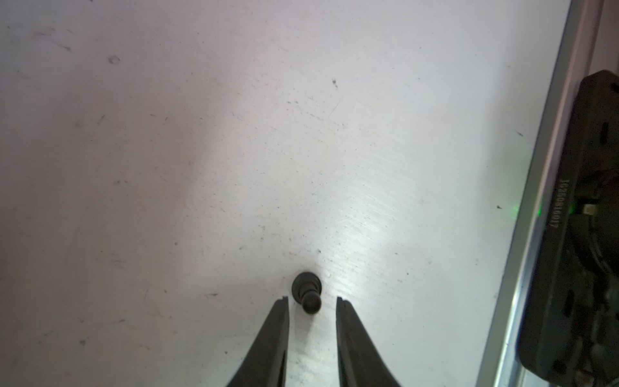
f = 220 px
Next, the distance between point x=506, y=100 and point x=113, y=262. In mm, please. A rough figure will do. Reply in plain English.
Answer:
A string stretched from point x=506, y=100 to point x=113, y=262 would measure 247 mm.
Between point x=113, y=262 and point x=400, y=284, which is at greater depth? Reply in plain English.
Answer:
Of point x=113, y=262 and point x=400, y=284, the one farther from the camera is point x=400, y=284.
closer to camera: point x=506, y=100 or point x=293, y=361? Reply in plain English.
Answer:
Between point x=506, y=100 and point x=293, y=361, the one that comes first in depth is point x=293, y=361.
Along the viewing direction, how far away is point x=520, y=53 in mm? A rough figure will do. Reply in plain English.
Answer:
The camera depth at point x=520, y=53 is 152 mm.
